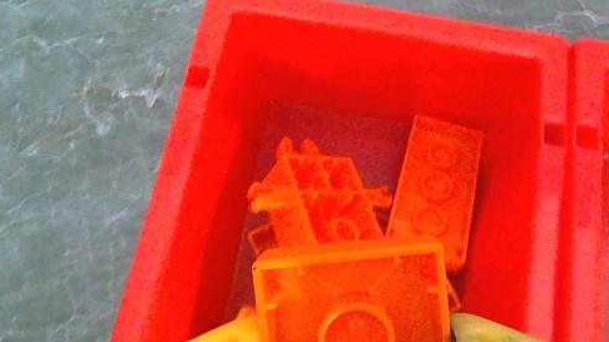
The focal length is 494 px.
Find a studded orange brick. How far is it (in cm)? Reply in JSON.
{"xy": [437, 187], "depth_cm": 19.6}
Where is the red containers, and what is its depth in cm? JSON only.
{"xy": [180, 197], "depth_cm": 14.1}
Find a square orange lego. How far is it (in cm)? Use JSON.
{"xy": [354, 341], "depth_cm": 8.2}
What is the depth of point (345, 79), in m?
0.189
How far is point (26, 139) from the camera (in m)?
0.224
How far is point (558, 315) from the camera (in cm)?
13.7
